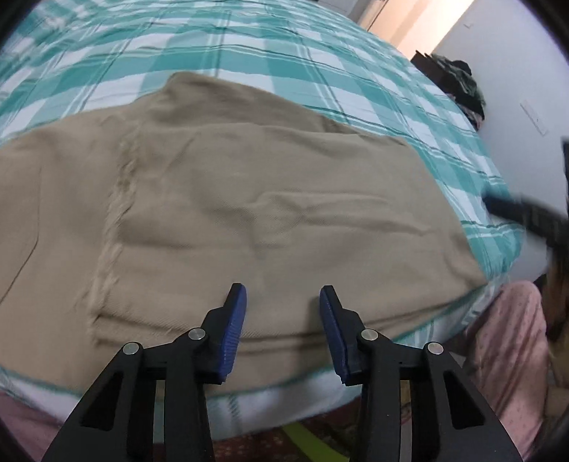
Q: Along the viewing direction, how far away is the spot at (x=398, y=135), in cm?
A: About 30.5 cm
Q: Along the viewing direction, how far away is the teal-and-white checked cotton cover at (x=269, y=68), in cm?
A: About 27.5 cm
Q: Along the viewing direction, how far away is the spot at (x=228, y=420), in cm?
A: About 9.2 cm
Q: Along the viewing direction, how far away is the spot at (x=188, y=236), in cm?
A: About 12.4 cm
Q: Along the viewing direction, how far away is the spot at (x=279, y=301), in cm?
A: About 11.9 cm
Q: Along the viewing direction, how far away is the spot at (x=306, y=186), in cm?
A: About 17.3 cm
